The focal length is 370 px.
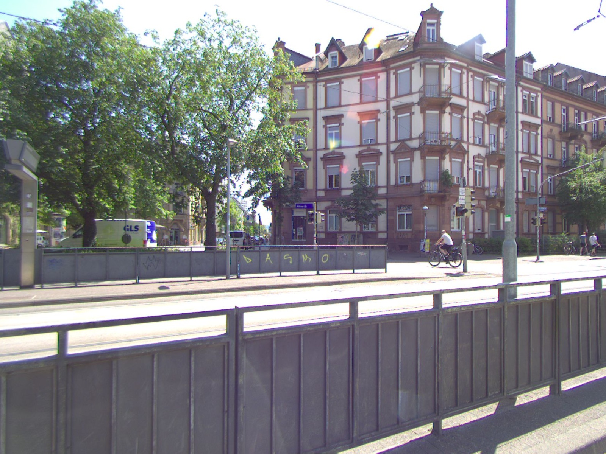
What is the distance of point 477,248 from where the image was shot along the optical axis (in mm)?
29073

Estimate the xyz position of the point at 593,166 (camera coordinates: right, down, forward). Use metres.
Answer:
(27.61, -5.56, 33.93)

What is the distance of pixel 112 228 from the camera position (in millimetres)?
24809

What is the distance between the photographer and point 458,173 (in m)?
30.8

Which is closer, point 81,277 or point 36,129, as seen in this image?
point 81,277

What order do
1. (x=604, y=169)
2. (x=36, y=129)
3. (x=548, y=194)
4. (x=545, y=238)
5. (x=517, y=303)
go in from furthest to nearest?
1. (x=548, y=194)
2. (x=604, y=169)
3. (x=545, y=238)
4. (x=36, y=129)
5. (x=517, y=303)

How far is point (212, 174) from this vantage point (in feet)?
61.8

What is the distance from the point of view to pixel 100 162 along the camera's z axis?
18.5m

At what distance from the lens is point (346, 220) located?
33085 millimetres

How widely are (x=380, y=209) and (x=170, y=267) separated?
64.9ft

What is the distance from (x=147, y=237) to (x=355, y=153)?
1802 centimetres

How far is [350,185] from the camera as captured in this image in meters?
27.4

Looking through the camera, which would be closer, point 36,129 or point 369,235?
point 36,129

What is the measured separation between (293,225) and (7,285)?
33.5 m

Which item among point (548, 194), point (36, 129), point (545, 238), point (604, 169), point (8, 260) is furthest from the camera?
point (548, 194)

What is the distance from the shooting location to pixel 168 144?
19.6 m

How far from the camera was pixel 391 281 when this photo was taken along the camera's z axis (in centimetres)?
1147

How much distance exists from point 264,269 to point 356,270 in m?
3.42

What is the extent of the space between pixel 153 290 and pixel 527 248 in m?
29.0

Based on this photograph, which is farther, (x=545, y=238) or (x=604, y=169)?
(x=604, y=169)

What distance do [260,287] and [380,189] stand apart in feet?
77.8

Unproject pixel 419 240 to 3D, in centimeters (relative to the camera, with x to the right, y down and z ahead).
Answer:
(844, 96, 2647)

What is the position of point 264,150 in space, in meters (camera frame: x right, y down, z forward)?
(-1.67, -3.29, 16.76)
